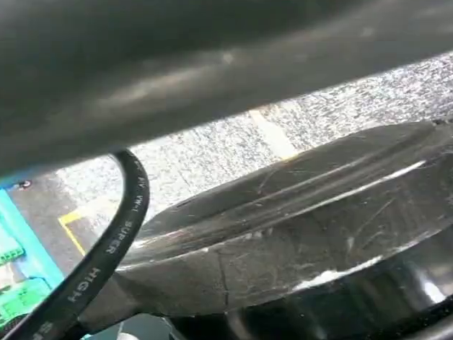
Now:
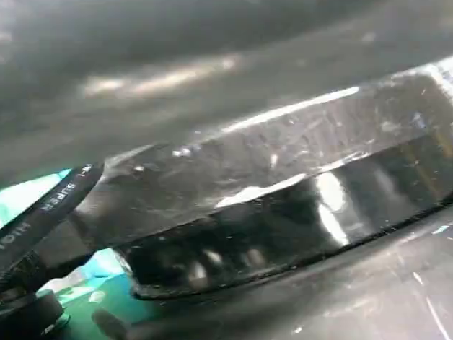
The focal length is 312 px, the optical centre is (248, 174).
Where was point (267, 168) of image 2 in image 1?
[344, 251]
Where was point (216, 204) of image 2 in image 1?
[292, 287]
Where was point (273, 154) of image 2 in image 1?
[349, 237]
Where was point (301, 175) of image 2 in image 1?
[378, 257]
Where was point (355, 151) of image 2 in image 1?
[427, 229]
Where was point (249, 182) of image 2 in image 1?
[327, 266]
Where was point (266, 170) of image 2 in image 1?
[343, 253]
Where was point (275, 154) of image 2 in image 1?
[351, 237]
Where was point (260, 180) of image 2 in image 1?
[338, 263]
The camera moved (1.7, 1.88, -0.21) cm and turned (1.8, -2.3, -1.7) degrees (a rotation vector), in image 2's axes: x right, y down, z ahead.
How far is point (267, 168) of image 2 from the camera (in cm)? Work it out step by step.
In image 1: (344, 251)
Lens distortion: small
Without the rotation = (344, 251) rotated by (-1.8, 2.3, 1.7) degrees = (356, 266)
Shift in y = 266 - 168 = 98 px
Pixels from centre = 266 - 174 = 92 px
Depth = (focal length * move down - pixels from centre * move ahead) / shift = (312 * 1.88 - 92 * (-0.21)) / 98 = (586.56 - (-19.32)) / 98 = 605.88 / 98 = 6.2 cm
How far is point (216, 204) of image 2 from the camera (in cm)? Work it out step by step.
In image 1: (292, 287)
Lens distortion: small
Without the rotation = (292, 287) rotated by (-1.8, 2.3, 1.7) degrees = (302, 300)
Shift in y = 300 - 204 = 96 px
Pixels from centre = 300 - 174 = 126 px
Depth = (focal length * move down - pixels from centre * move ahead) / shift = (312 * 1.88 - 126 * (-0.21)) / 96 = (586.56 - (-26.46)) / 96 = 613.02 / 96 = 6.4 cm
